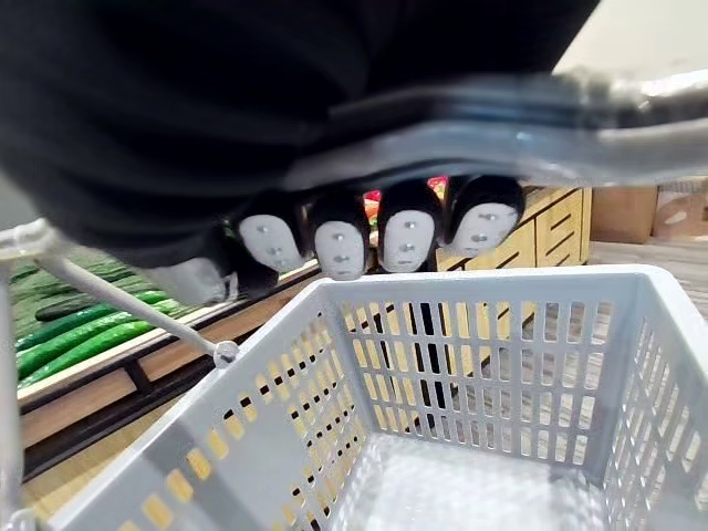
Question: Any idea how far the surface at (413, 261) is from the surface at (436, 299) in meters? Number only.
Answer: 0.194

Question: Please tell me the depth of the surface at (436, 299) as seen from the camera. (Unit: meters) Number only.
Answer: 0.279

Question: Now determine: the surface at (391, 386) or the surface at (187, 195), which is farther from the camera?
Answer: surface at (391, 386)

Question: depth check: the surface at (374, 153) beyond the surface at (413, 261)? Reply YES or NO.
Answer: NO.

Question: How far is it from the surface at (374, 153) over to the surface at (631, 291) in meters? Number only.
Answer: 0.238

